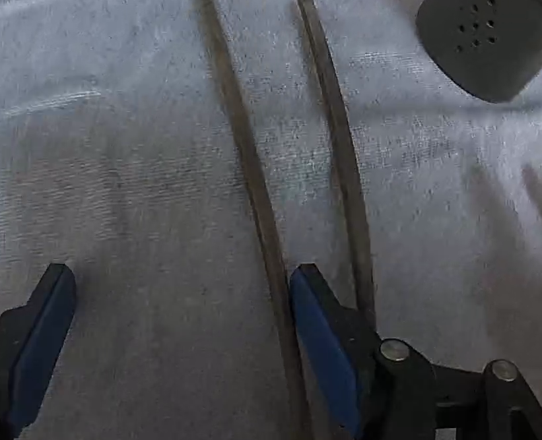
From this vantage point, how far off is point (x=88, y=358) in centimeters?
10.5 centimeters
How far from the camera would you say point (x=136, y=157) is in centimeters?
13.1 centimeters
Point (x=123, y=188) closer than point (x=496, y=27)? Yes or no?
yes
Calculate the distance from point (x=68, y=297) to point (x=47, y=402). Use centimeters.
3.4 centimeters
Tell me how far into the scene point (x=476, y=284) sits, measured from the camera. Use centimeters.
14.6 centimeters
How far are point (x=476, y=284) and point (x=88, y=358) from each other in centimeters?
14.1 centimeters
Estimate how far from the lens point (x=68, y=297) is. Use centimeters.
10.2 centimeters
